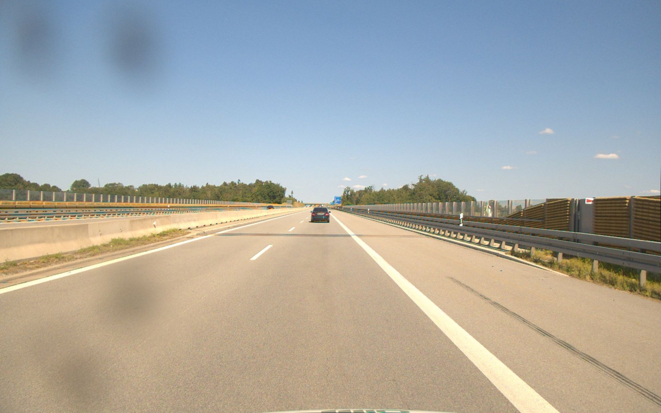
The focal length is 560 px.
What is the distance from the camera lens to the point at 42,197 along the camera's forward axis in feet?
146

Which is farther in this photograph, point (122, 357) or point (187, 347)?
point (187, 347)

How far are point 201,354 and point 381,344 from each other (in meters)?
1.97

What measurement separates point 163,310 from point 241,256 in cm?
861

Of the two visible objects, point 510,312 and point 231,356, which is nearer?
point 231,356

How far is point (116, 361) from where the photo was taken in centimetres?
553

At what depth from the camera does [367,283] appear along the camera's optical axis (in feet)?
36.9

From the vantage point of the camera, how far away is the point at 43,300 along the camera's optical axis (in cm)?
889

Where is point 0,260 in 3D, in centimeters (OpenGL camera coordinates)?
(-765, -124, -1268)

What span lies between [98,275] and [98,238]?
22.9ft

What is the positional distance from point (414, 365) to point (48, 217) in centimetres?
4678

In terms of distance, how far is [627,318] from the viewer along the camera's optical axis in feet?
25.9

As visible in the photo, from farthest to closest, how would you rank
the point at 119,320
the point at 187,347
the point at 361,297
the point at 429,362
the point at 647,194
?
the point at 647,194, the point at 361,297, the point at 119,320, the point at 187,347, the point at 429,362

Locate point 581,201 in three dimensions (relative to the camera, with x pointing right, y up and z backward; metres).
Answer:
(7.55, 0.05, -17.10)

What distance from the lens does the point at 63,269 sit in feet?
44.1

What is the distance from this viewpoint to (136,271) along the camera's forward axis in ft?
42.2

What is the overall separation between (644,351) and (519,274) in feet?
22.6

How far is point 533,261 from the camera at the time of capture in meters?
15.9

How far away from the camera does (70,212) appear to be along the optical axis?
46.0m

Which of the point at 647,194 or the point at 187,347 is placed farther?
the point at 647,194

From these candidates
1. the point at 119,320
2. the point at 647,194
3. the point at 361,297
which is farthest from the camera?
the point at 647,194

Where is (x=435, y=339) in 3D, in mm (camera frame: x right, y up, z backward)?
(1180, -1534, -6572)

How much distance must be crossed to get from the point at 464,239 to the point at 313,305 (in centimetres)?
1751
